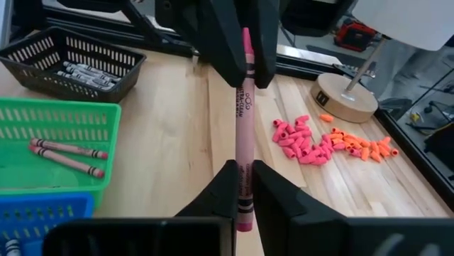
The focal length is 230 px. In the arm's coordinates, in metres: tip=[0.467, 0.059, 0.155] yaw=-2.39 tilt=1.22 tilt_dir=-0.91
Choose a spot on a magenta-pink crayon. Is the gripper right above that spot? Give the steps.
Magenta-pink crayon: pixel (242, 114)
Going straight down, the gripper lands at: (248, 168)
Gap right in the image ~ -0.008 m
Gap up in the image ~ 0.013 m
Image right, in the arm's axes = (cos(yaw), sin(yaw)) = (cos(-2.39), sin(-2.39)) = (-0.731, -0.683)
Image up, in the arm's axes = (-sin(yaw), cos(yaw)) = (0.683, -0.731)
Move = gap right * image right + gap up * image up = -0.008 * (-0.731, -0.683) + 0.013 * (0.683, -0.731) = (0.015, -0.004) m
New position = tip + move = (0.467, 0.059) + (0.015, -0.004) = (0.482, 0.055) m
Length of the move = sqrt(0.015**2 + (-0.004)**2) = 0.016 m
Lined up (within 0.02 m)? 0.016 < 0.02, so yes
